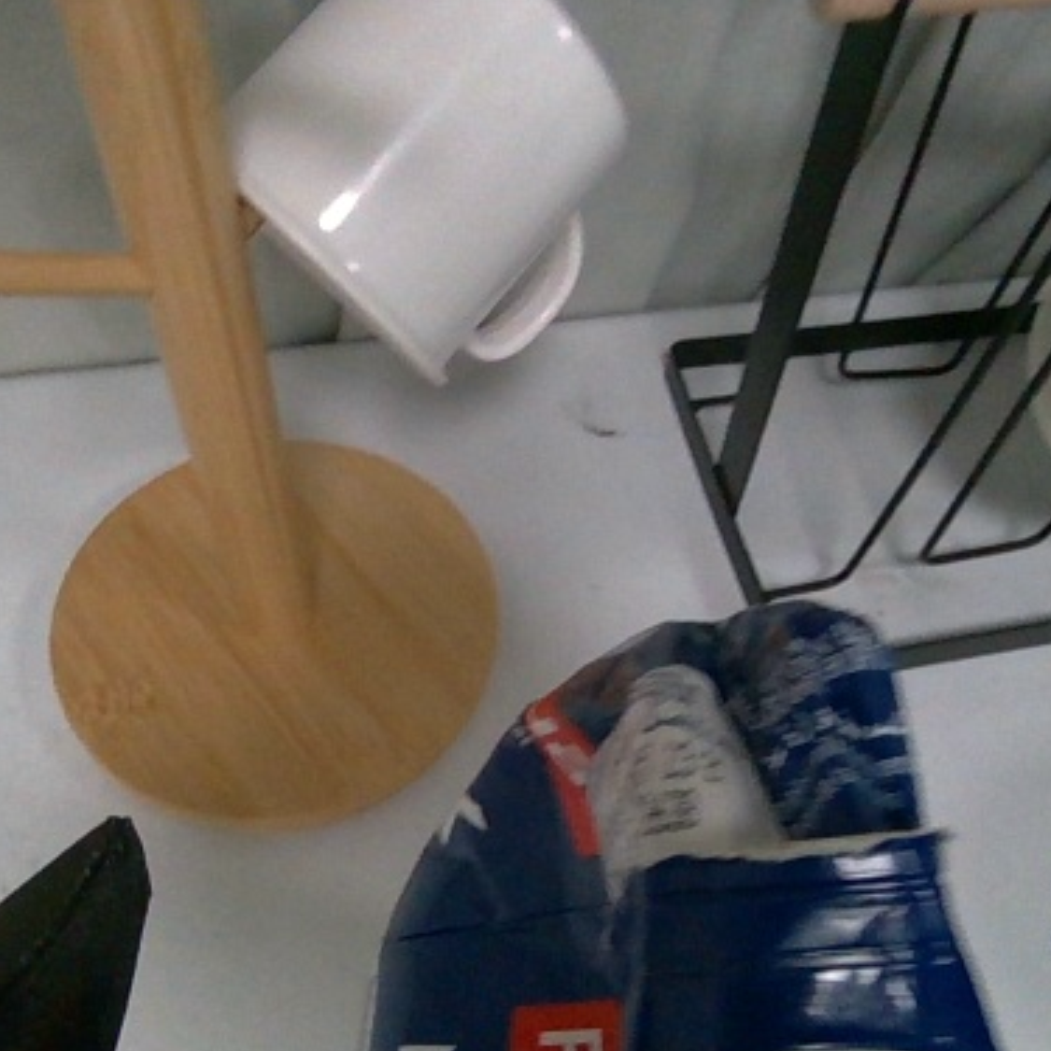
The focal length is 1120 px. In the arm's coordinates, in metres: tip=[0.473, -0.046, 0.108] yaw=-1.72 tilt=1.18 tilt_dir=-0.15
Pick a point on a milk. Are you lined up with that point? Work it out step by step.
Milk: at (704, 945)
Spot straight below the gripper: (576, 832)
Offset right in the image ≈ 0.006 m
Offset up in the image ≈ -0.018 m
Image right, in the arm's axes = (cos(yaw), sin(yaw)) = (cos(-1.72), sin(-1.72)) = (-0.149, -0.989)
Image up, in the arm's axes = (-sin(yaw), cos(yaw)) = (0.989, -0.149)
Move = offset right × image right + offset up × image up = 0.006 × (-0.149, -0.989) + (-0.018) × (0.989, -0.149) = (-0.019, -0.003) m
Target = tip + move = (0.473, -0.046) + (-0.019, -0.003) = (0.454, -0.049) m
Distance to move = √((-0.019)² + (-0.003)²) = 0.019 m
Lined up (within 0.02 m)? 0.019 < 0.02, so yes
